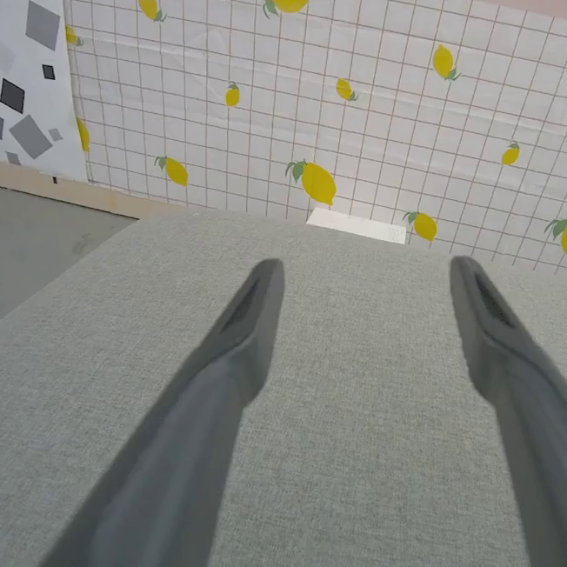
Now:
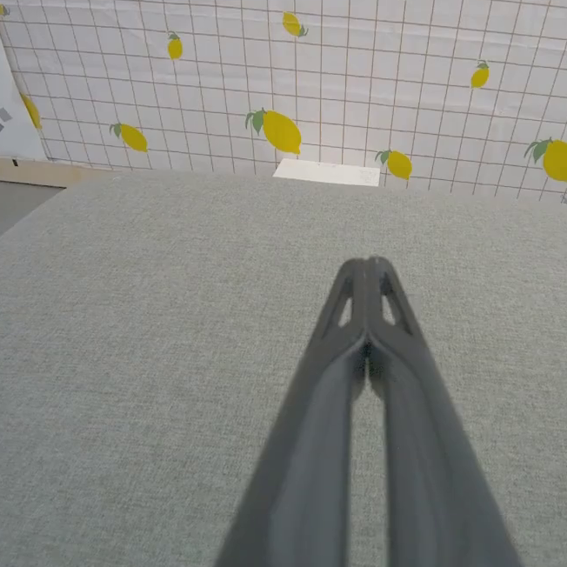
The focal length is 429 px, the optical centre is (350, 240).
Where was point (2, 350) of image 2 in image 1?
[117, 366]
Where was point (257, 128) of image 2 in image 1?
[296, 177]
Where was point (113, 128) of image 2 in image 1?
[158, 160]
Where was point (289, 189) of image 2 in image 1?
[353, 242]
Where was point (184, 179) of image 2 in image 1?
[258, 223]
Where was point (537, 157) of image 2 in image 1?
[556, 234]
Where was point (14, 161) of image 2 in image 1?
[54, 178]
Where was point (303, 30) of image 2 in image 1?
[353, 96]
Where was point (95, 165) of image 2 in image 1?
[133, 192]
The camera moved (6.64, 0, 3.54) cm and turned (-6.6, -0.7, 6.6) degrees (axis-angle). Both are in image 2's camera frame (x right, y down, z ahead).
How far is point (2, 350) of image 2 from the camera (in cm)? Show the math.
Same point in image 1: (117, 366)
Lens distortion: too large to triangulate
Depth ≈ 24.0 cm
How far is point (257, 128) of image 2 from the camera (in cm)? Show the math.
Same point in image 1: (296, 177)
Lens distortion: small
With the camera's turn undone = (296, 177) rotated by (6.6, 0.7, -6.6) degrees = (290, 132)
Shift in x = 290 - 257 = 33 px
Pixels from centre = 290 - 350 = -60 px
Depth = (focal length × move right - pixels from centre × move ahead) / shift = (429 × 6.64 - (-60) × 3.54) / 33 = (2848.56 - (-212.4)) / 33 = 3060.96 / 33 = 92.8 cm
